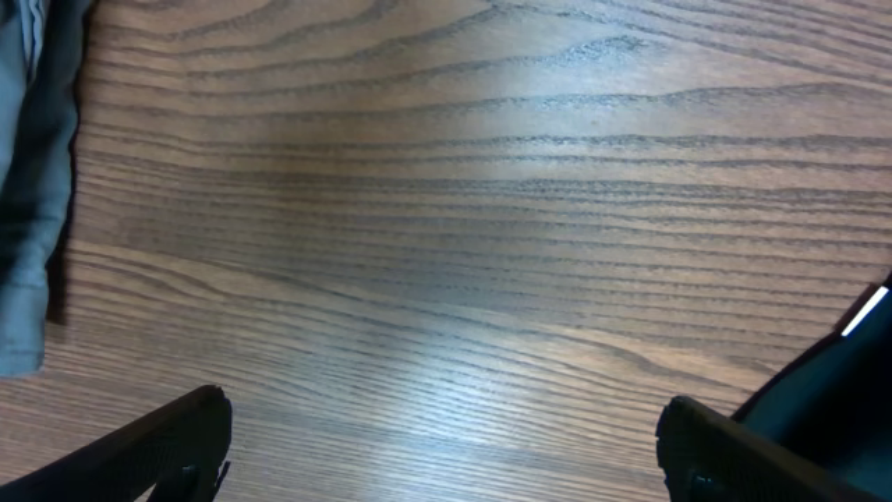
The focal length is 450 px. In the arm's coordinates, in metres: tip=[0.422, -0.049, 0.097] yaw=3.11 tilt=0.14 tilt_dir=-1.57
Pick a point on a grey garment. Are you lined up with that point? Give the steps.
Grey garment: at (45, 126)
Spot straight below the gripper: (447, 257)
Offset right in the picture ~ -0.152 m
Offset up in the picture ~ 0.054 m
Picture right, in the arm's axes = (cos(yaw), sin(yaw)) = (cos(3.11), sin(3.11)) = (-1.000, 0.032)
Picture up, in the arm's axes = (-sin(yaw), cos(yaw)) = (-0.032, -1.000)
Move = offset right * picture right + offset up * picture up = -0.152 * (-1.000, 0.032) + 0.054 * (-0.032, -1.000) = (0.150, -0.059) m
New position = tip + move = (0.422, -0.049) + (0.150, -0.059) = (0.572, -0.108) m
Distance to move = sqrt(0.150**2 + (-0.059)**2) = 0.161 m
Lined up (within 0.02 m)? 0.161 >= 0.02, so no
